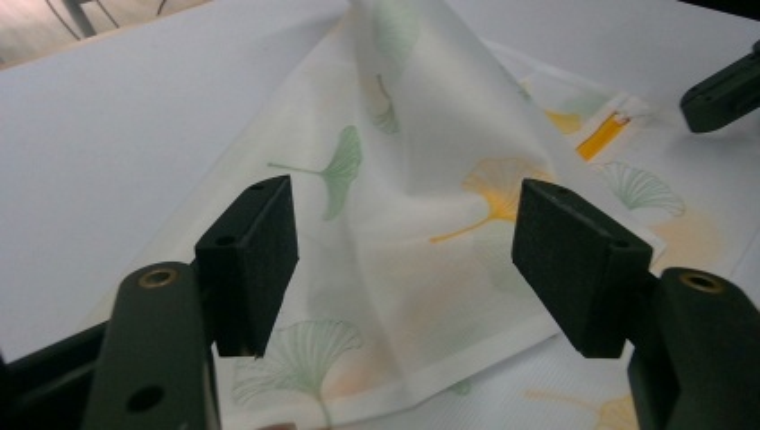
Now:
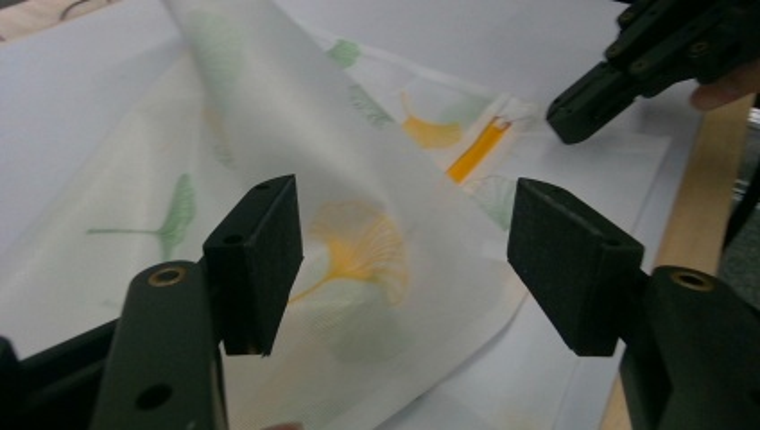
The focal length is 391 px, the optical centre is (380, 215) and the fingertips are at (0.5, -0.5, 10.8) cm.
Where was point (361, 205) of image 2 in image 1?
[521, 160]
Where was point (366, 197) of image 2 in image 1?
[527, 154]
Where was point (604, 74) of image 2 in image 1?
[752, 66]
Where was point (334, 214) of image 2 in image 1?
[491, 168]
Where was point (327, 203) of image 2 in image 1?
[486, 158]
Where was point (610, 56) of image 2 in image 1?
[757, 49]
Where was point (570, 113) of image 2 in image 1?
[709, 101]
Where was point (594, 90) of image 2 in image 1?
[739, 80]
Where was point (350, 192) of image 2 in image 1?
[513, 149]
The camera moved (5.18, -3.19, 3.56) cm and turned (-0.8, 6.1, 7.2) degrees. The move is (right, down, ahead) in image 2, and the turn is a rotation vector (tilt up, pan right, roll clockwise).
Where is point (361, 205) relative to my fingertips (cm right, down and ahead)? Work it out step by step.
Match in image 1: (521, 160)
Lens distortion: small
Without the rotation = (521, 160) rotated by (0.8, -6.1, -7.2) degrees = (468, 142)
Disparity in x = 468 - 361 = 107 px
Pixels from centre = 468 - 380 = 88 px
Depth = (focal length * move right - pixels from centre * move ahead) / disparity = (391 * 5.18 - 88 * 3.56) / 107 = (2025.38 - 313.28) / 107 = 1712.1 / 107 = 16.0 cm
Right of the camera = (x - centre x) * depth / focal length = (361 - 380) * 16.0 / 391 = -0.8 cm
Down from the camera = (y - centre y) * depth / focal length = (205 - 215) * 16.0 / 391 = -0.4 cm
From the fingertips = (right, down, depth) - fingertips = (-0.8, -0.4, 16.0) - (0.5, -0.5, 10.8) = (-1.3, 0.1, 5.2) cm
Between the fingers? no
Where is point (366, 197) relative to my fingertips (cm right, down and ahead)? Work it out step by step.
Match in image 1: (527, 154)
Lens distortion: small
Without the rotation = (527, 154) rotated by (0.8, -6.1, -7.2) degrees = (473, 136)
Disparity in x = 473 - 366 = 107 px
Pixels from centre = 473 - 380 = 93 px
Depth = (focal length * move right - pixels from centre * move ahead) / disparity = (391 * 5.18 - 93 * 3.56) / 107 = (2025.38 - 331.08) / 107 = 1694.3 / 107 = 15.8 cm
Right of the camera = (x - centre x) * depth / focal length = (366 - 380) * 15.8 / 391 = -0.6 cm
Down from the camera = (y - centre y) * depth / focal length = (197 - 215) * 15.8 / 391 = -0.7 cm
From the fingertips = (right, down, depth) - fingertips = (-0.6, -0.7, 15.8) - (0.5, -0.5, 10.8) = (-1.1, -0.2, 5.0) cm
Between the fingers? no
